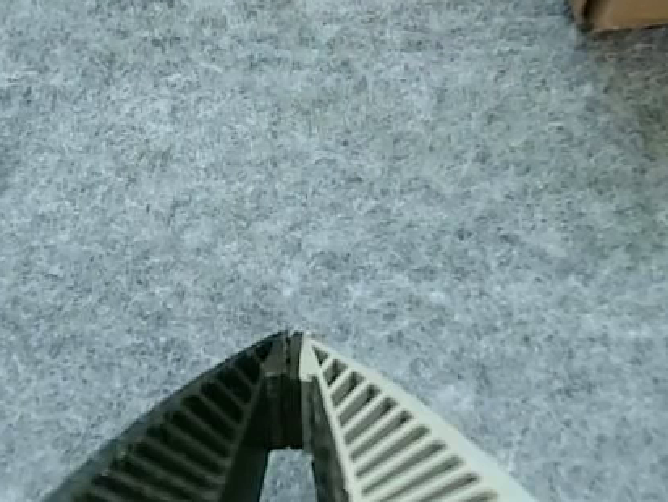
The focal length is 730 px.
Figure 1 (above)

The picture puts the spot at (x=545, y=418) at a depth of 13.3 centimeters.
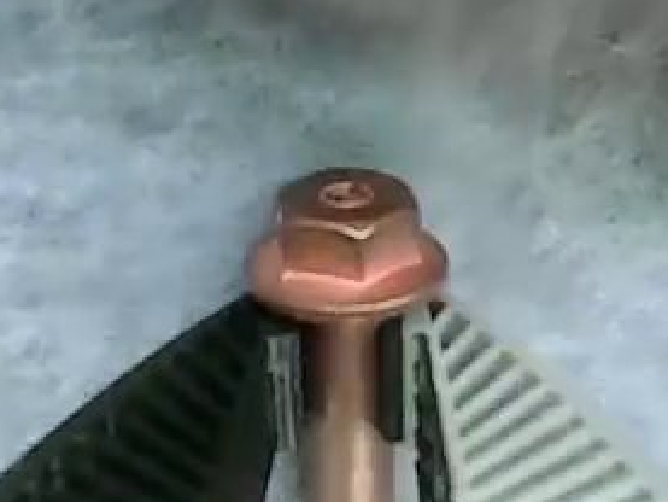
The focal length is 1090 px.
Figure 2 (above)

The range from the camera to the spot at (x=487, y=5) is 10.9 centimeters.
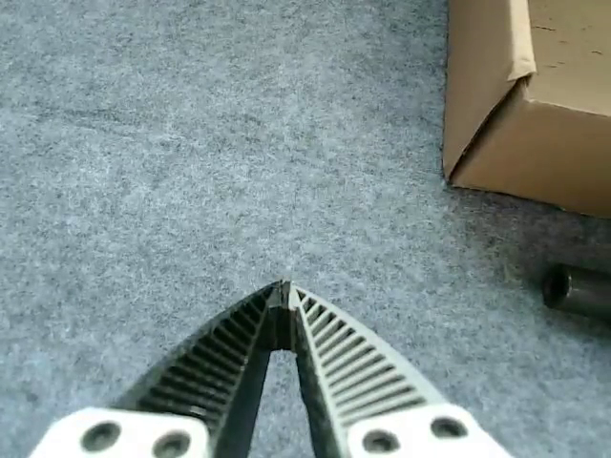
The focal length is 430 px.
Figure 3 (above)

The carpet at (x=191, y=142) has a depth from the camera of 19.1 centimeters.
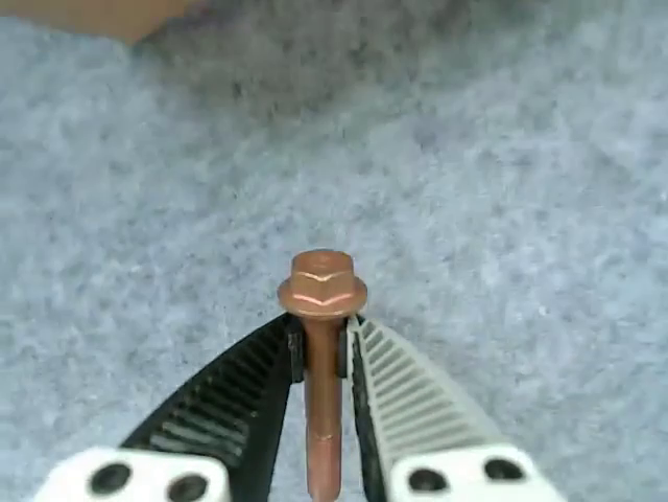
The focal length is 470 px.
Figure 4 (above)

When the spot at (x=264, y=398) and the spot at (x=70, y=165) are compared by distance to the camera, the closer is the spot at (x=264, y=398).
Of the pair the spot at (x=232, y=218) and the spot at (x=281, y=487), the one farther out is the spot at (x=281, y=487).
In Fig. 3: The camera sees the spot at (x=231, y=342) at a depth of 10.0 centimeters.
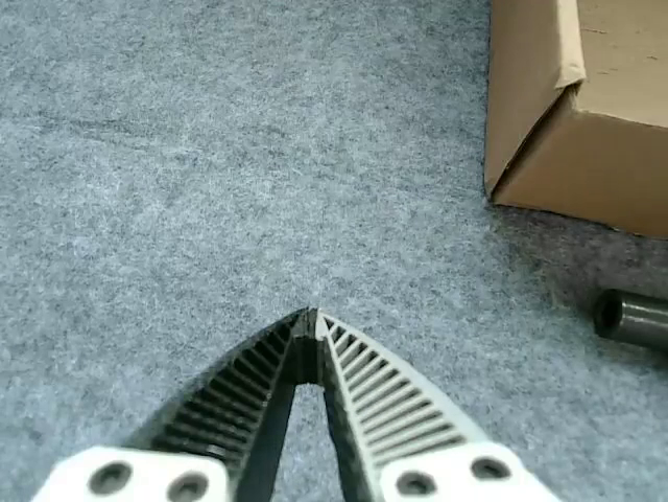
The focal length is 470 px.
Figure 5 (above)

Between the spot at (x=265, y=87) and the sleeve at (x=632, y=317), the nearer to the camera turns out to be the sleeve at (x=632, y=317).
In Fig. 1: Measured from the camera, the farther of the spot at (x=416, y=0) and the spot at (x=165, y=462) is the spot at (x=416, y=0).
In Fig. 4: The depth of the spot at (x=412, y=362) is 10.4 centimeters.
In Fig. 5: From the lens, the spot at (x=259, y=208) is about 18.2 centimeters away.
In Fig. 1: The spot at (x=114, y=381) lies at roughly 14.2 centimeters from the camera.
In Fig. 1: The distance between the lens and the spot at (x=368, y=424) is 10.4 centimeters.
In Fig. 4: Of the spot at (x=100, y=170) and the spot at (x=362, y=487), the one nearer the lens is the spot at (x=100, y=170).
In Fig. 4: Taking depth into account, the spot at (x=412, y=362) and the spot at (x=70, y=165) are 10.9 centimeters apart.
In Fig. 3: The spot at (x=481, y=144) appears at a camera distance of 15.6 centimeters.
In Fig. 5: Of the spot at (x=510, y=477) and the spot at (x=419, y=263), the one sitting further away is the spot at (x=419, y=263).
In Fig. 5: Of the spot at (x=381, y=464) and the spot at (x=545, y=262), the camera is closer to the spot at (x=381, y=464).
